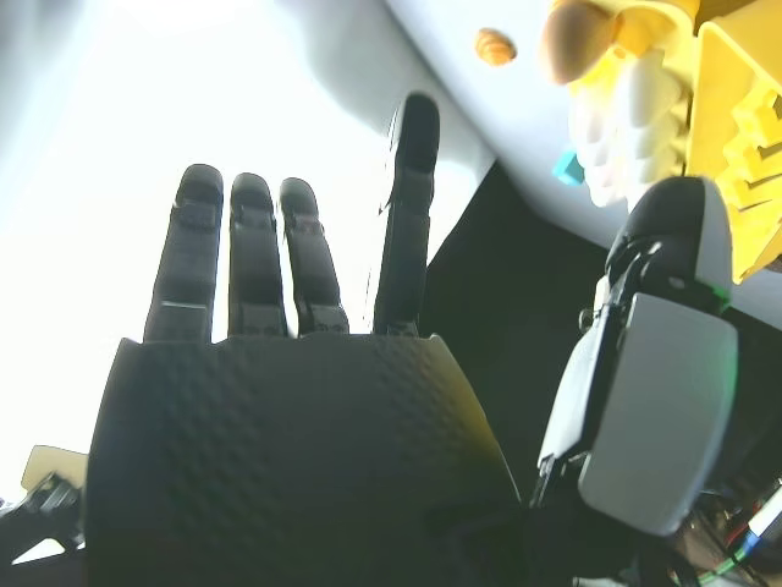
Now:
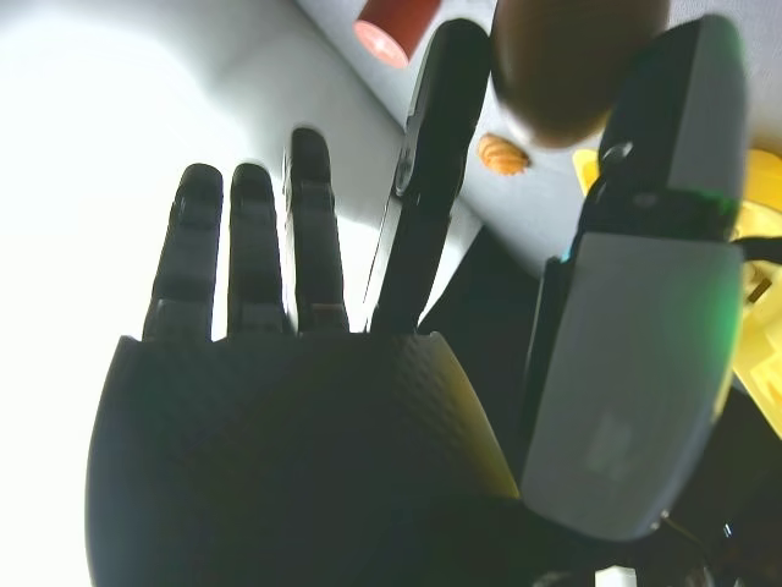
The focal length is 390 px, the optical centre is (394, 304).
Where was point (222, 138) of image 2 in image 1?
[266, 38]
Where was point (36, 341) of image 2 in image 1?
[121, 201]
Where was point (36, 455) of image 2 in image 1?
[115, 304]
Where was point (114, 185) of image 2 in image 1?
[184, 71]
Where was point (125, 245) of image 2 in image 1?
[191, 122]
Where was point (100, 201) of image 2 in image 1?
[174, 83]
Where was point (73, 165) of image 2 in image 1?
[156, 52]
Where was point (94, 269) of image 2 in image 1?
[167, 142]
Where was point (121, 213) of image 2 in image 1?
[189, 95]
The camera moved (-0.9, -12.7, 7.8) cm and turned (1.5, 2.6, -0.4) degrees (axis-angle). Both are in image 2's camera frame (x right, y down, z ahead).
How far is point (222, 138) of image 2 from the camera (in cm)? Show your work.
Same point in image 1: (266, 38)
Lens distortion: too large to triangulate
Depth ≈ 29.7 cm
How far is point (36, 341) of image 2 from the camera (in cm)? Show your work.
Same point in image 1: (121, 201)
Lens distortion: too large to triangulate
Depth ≈ 29.5 cm
